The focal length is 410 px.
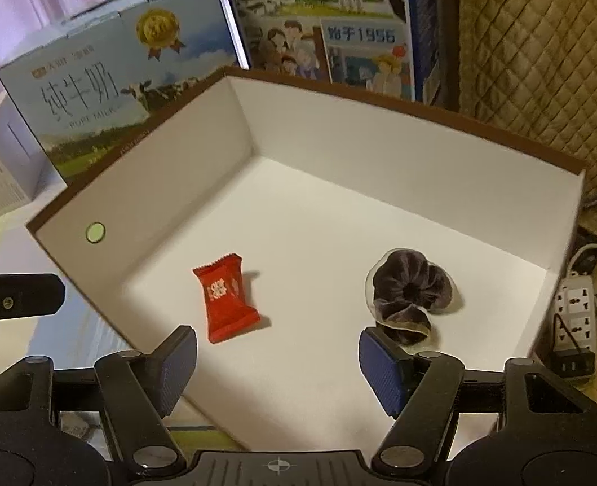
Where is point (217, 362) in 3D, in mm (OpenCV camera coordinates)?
(-63, 94, 321)

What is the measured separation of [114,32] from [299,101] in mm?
220

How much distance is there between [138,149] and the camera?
0.36 meters

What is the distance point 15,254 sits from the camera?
0.46 metres

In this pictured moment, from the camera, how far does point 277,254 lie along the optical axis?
38.1cm

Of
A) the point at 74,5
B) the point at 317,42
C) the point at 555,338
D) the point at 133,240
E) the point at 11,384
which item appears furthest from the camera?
the point at 74,5

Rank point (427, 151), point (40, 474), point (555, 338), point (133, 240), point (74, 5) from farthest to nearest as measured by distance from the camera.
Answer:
point (74, 5), point (555, 338), point (133, 240), point (427, 151), point (40, 474)

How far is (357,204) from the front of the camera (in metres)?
0.40

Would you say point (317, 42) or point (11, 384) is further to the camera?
point (317, 42)

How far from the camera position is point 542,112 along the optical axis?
539 mm

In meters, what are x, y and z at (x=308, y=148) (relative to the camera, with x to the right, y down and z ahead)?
(0.010, -0.093, 0.408)

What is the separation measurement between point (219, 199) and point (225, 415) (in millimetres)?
232

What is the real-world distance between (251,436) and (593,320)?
52.1 centimetres

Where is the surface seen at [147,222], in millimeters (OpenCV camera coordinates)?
(-148, -20, 396)

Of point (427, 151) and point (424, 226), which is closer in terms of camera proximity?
point (427, 151)

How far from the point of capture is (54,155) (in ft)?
1.55

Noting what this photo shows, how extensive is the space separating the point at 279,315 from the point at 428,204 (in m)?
0.16

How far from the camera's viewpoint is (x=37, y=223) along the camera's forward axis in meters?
0.30

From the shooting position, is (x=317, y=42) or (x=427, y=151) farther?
(x=317, y=42)

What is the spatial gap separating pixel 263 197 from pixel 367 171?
11.3 centimetres

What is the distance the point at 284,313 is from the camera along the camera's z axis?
0.34m

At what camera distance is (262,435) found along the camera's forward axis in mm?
277

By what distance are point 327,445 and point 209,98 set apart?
329 millimetres
